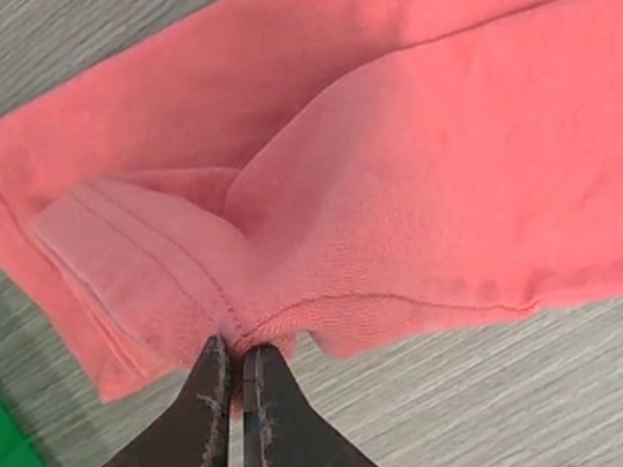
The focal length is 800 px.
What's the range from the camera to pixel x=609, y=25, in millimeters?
286 mm, roughly.
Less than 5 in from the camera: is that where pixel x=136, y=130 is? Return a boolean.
False
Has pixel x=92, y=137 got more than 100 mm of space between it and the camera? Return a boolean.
True
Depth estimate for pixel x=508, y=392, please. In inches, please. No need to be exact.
Somewhere near 13 in.
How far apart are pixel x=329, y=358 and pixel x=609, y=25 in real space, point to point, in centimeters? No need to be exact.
That's roughly 16 cm.
